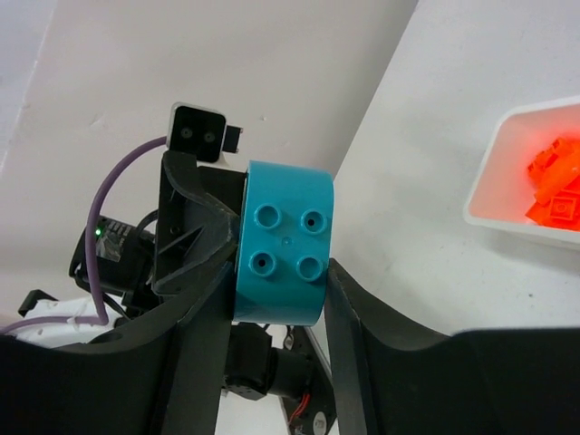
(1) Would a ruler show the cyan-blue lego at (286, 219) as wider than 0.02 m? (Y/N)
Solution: Y
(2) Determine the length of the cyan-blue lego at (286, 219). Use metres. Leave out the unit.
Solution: 0.059
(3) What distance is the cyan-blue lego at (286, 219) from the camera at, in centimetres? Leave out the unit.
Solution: 13.0
